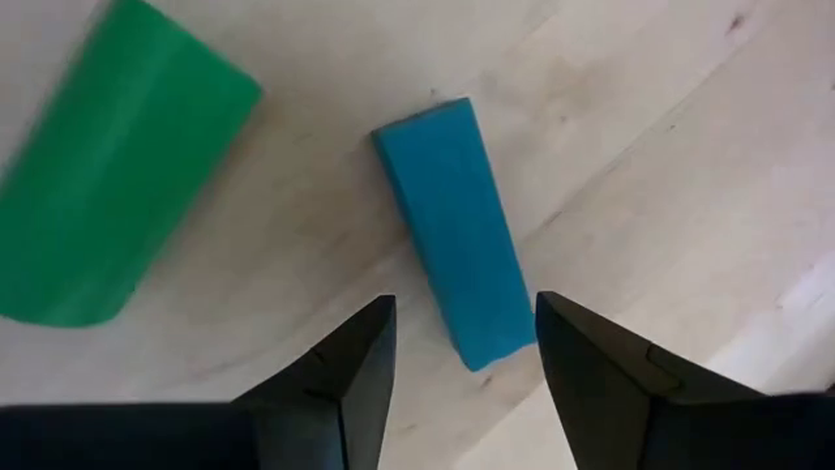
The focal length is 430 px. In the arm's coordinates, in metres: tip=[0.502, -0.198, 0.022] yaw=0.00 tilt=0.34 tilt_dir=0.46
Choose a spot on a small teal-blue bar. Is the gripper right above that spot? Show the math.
Small teal-blue bar: pixel (455, 226)
Spot straight below the gripper: (454, 300)
Error right in the picture ≈ 0.001 m
Error up in the picture ≈ 0.020 m
Picture right, in the arm's axes = (cos(yaw), sin(yaw)) = (cos(0.00), sin(0.00)) = (1.000, 0.000)
Picture up, in the arm's axes = (-sin(yaw), cos(yaw)) = (0.000, 1.000)
Move = error right * picture right + error up * picture up = 0.001 * (1.000, 0.000) + 0.020 * (0.000, 1.000) = (0.001, 0.020) m
Target = tip + move = (0.502, -0.198) + (0.001, 0.020) = (0.503, -0.178) m
Distance to move = sqrt(0.001^2 + 0.020^2) = 0.02002 m
Lined up (within 0.02 m)? 0.02002 >= 0.02, so no
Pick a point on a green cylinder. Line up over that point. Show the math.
Green cylinder: pixel (111, 184)
Spot straight below the gripper: (454, 300)
Error right in the picture ≈ -0.073 m
Error up in the picture ≈ 0.034 m
Picture right, in the arm's axes = (cos(yaw), sin(yaw)) = (cos(0.00), sin(0.00)) = (1.000, 0.000)
Picture up, in the arm's axes = (-sin(yaw), cos(yaw)) = (0.000, 1.000)
Move = error right * picture right + error up * picture up = -0.073 * (1.000, 0.000) + 0.034 * (0.000, 1.000) = (-0.073, 0.034) m
Target = tip + move = (0.502, -0.198) + (-0.073, 0.034) = (0.429, -0.164) m
Distance to move = sqrt((-0.073)^2 + 0.034^2) = 0.081 m
Lined up before moving (within 0.02 m)? 0.081 >= 0.02, so no
